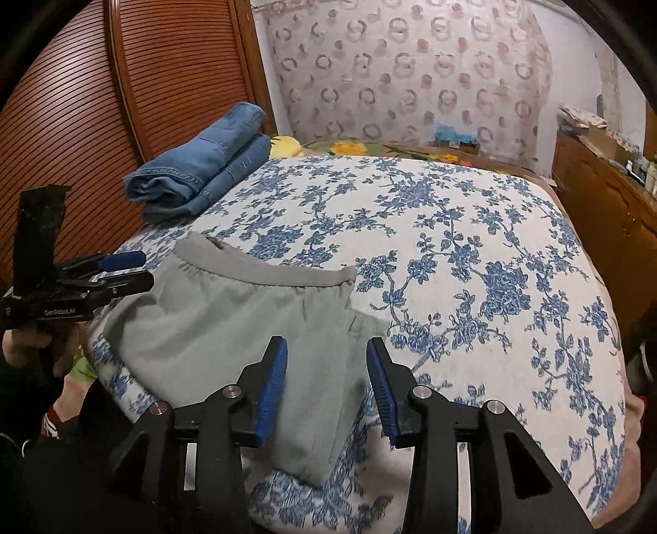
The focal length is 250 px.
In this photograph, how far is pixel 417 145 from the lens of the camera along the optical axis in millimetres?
1717

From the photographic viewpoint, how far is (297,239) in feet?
0.833

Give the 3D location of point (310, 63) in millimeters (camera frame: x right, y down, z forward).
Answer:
(-122, -1741, 1492)

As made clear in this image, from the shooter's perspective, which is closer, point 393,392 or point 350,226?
point 393,392

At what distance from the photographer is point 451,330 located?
15.8 cm

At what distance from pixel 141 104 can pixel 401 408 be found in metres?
1.027

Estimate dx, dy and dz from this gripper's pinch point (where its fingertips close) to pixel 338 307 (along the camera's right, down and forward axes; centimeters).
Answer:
(0.8, -1.9, 4.7)

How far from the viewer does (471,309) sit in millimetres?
166

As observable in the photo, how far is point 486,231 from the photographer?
224 millimetres

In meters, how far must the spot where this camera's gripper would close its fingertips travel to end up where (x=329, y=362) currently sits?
0.020

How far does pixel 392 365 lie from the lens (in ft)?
0.312

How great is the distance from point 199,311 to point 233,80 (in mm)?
1245

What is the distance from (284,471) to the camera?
0.109 m

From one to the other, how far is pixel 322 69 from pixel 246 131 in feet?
5.927

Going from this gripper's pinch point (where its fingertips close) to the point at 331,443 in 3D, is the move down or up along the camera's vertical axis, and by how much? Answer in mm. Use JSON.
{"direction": "down", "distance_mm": 46}

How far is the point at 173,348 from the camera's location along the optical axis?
6.18 inches

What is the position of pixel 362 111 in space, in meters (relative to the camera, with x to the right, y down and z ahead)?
(0.290, -1.334, 1.688)

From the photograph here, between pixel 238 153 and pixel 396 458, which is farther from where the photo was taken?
pixel 238 153

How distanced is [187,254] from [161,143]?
2.664ft

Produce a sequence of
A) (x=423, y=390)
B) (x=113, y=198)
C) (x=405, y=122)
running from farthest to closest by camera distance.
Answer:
(x=405, y=122) → (x=113, y=198) → (x=423, y=390)

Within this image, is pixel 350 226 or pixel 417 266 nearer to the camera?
pixel 417 266

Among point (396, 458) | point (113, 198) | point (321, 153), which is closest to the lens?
point (396, 458)

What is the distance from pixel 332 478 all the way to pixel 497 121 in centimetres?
211.3

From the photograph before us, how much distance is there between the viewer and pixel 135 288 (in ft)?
0.554

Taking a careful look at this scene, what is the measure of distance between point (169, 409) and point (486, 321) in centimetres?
18.8

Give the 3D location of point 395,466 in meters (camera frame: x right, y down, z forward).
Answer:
(0.036, 0.095, 0.106)

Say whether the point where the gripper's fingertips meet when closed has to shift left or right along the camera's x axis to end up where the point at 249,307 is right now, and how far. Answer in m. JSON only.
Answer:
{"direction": "left", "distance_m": 0.056}
